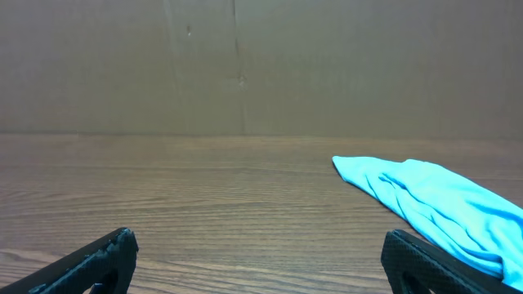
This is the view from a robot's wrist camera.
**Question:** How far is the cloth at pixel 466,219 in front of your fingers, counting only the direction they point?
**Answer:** Approx. 19.6 centimeters

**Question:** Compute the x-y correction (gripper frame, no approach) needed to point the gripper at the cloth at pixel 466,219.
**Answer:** Right: 26.3 centimeters, down: 15.3 centimeters

